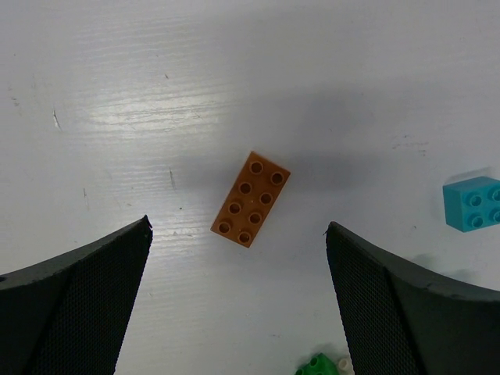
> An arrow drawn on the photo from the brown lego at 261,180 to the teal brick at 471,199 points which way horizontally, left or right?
Right
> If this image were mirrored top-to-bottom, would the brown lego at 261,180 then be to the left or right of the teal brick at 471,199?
Left
